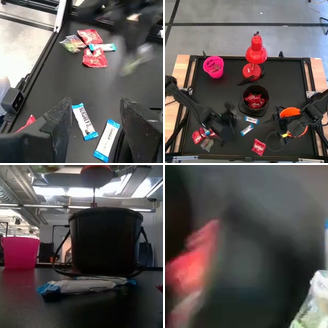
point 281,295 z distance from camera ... 295 millimetres
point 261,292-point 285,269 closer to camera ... point 261,292
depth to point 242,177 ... 387 millimetres
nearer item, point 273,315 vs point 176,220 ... point 273,315
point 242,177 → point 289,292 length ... 145 millimetres
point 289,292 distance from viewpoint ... 308 millimetres
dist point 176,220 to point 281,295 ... 128 millimetres
